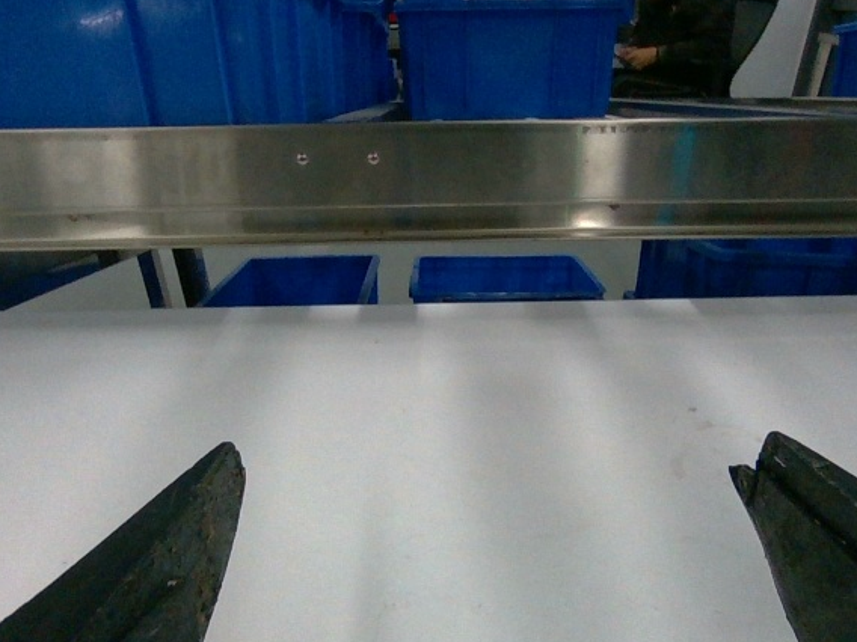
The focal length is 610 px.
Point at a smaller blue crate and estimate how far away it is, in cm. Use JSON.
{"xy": [444, 279], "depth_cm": 157.0}
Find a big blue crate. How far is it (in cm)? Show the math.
Position in the image: (482, 58)
Edge pixels: (403, 61), (611, 57)
Apparent size = √((611 − 403)² + (61 − 57)²) = 208 px
Real size ≈ 32.1 cm
Depth = focal length × real size / apparent size = 610 × 32.1 / 208 = 94.1 cm
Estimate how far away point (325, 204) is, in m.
0.519
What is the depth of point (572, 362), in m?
0.523
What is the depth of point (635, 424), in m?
0.450
